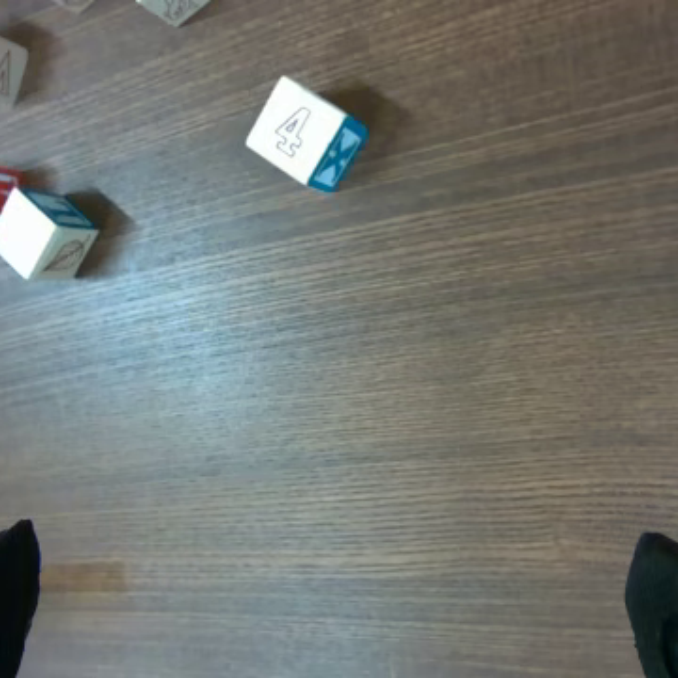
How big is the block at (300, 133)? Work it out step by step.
Real size ≈ 4.0 cm
Edge pixels: (263, 110), (351, 164)
Size in pixels = √((351 − 263)² + (164 − 110)²) = 103 px
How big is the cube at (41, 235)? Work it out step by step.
Real size ≈ 4.1 cm
Edge pixels: (19, 274), (64, 197)
Size in pixels = √((64 − 19)² + (274 − 197)²) = 89 px
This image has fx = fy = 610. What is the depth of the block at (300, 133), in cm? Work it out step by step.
Depth = focal length × real size ÷ size in pixels = 610 × 4.0 ÷ 103 = 23.7 cm
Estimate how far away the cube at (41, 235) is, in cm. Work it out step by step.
Depth = focal length × real size ÷ size in pixels = 610 × 4.1 ÷ 89 = 28.1 cm
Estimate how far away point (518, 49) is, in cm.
22.8
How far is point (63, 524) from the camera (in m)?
0.320
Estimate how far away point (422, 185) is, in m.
0.244
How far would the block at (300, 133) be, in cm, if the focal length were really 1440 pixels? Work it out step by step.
Depth = focal length × real size ÷ size in pixels = 1440 × 4.0 ÷ 103 = 55.9 cm
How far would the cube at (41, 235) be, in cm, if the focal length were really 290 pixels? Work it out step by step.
Depth = focal length × real size ÷ size in pixels = 290 × 4.1 ÷ 89 = 13.4 cm
